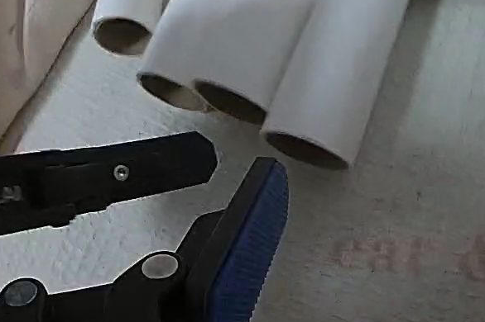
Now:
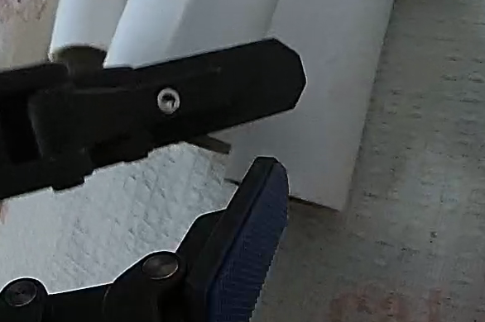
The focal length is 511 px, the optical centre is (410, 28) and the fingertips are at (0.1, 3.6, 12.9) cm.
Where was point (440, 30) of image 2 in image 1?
[436, 41]
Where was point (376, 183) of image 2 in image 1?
[377, 153]
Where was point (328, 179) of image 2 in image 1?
[343, 145]
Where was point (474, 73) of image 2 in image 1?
[460, 76]
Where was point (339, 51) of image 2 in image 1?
[363, 46]
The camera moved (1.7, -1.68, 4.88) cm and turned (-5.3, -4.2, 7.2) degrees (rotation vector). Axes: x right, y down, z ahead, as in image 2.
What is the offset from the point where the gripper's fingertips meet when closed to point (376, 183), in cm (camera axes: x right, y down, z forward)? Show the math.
In image 1: (377, 153)
Lens distortion: small
Corrected for the turn = (377, 153) rotated by (5.3, 4.2, -7.2) degrees = (427, 105)
Disparity in y = 105 − 183 = -78 px
Pixels from centre = 105 − 28 = 77 px
Depth = (focal length × move down − pixels from centre × move ahead) ÷ disparity = (511 × (-1.68) − 77 × 4.88) ÷ (-78) = (-858.48 − 375.76) ÷ (-78) = -1234.24 ÷ (-78) = 15.8 cm
Right of the camera ≈ -1.1 cm
Down from the camera ≈ 5.0 cm
From the fingertips = (right, down, depth) − fingertips = (-1.1, 5.0, 15.8) − (0.1, 3.6, 12.9) = (-1.2, 1.4, 2.9) cm
Between the fingers? no
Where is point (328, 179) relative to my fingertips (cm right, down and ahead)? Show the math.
In image 1: (343, 145)
Lens distortion: small
Corrected for the turn = (343, 145) rotated by (5.3, 4.2, -7.2) degrees = (393, 101)
Disparity in y = 101 − 179 = -78 px
Pixels from centre = 101 − 28 = 73 px
Depth = (focal length × move down − pixels from centre × move ahead) ÷ disparity = (511 × (-1.68) − 73 × 4.88) ÷ (-78) = (-858.48 − 356.24) ÷ (-78) = -1214.72 ÷ (-78) = 15.6 cm
Right of the camera ≈ -2.6 cm
Down from the camera ≈ 4.8 cm
From the fingertips = (right, down, depth) − fingertips = (-2.6, 4.8, 15.6) − (0.1, 3.6, 12.9) = (-2.7, 1.2, 2.7) cm
Between the fingers? no
